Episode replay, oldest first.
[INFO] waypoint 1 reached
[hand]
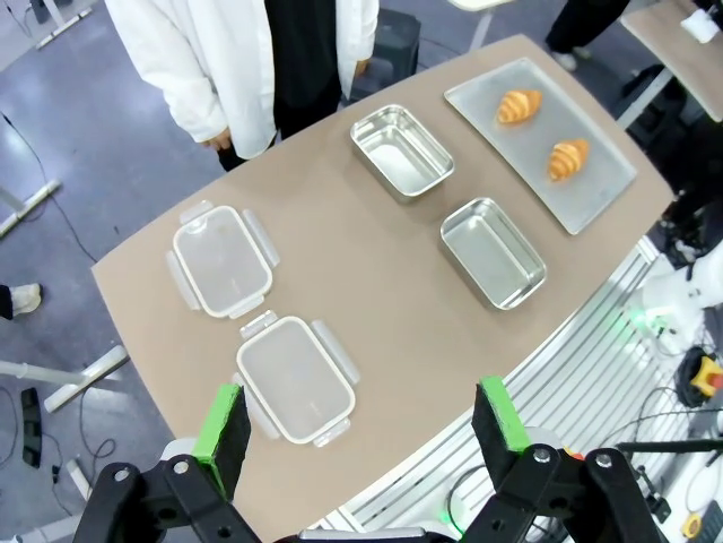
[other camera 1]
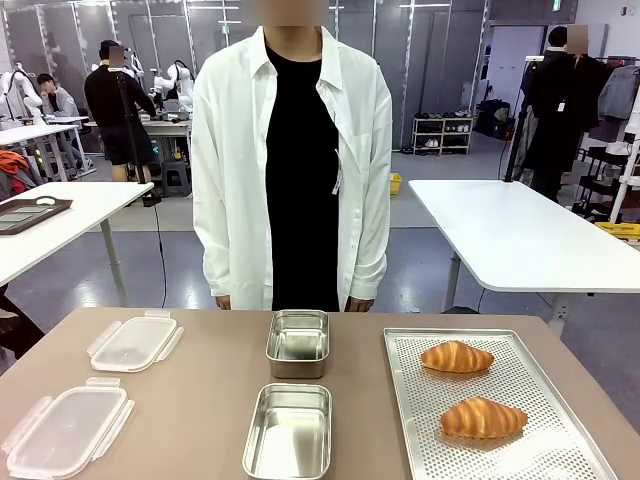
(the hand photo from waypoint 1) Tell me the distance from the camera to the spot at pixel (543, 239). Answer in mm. 741 millimeters
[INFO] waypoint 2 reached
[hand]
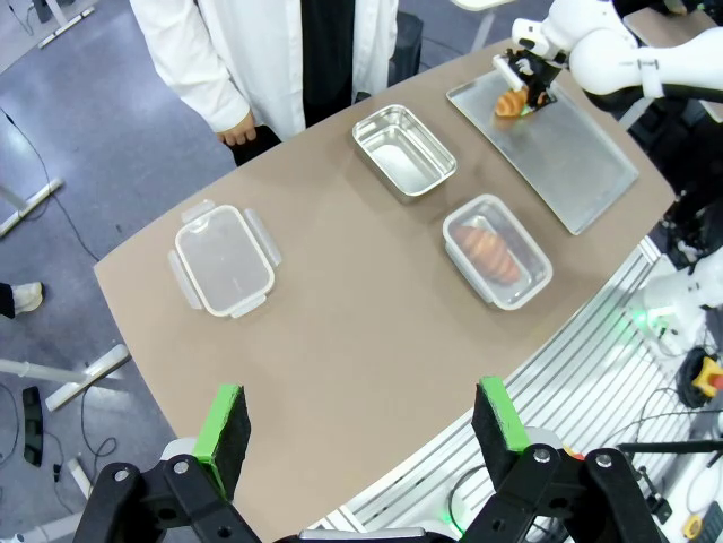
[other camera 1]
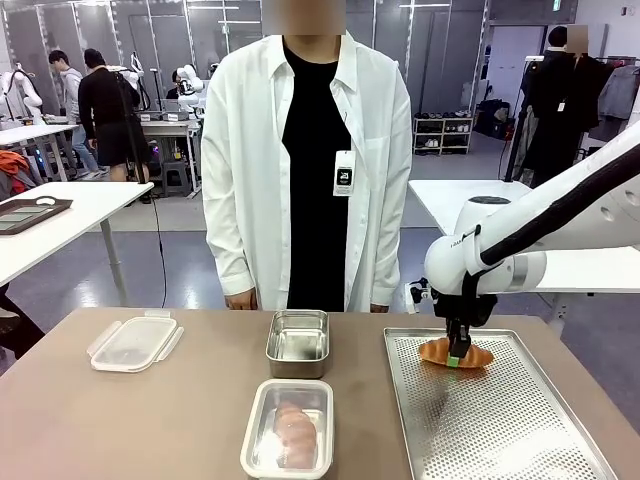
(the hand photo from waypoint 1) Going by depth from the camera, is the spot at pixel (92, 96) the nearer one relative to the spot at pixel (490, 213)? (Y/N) N
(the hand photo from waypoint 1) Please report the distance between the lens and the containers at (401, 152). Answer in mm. 773 millimeters
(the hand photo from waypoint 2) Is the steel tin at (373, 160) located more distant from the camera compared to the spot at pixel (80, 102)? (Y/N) N
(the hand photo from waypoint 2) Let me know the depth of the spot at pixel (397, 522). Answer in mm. 690 millimeters
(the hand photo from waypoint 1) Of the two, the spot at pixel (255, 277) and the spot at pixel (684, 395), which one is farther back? the spot at pixel (684, 395)
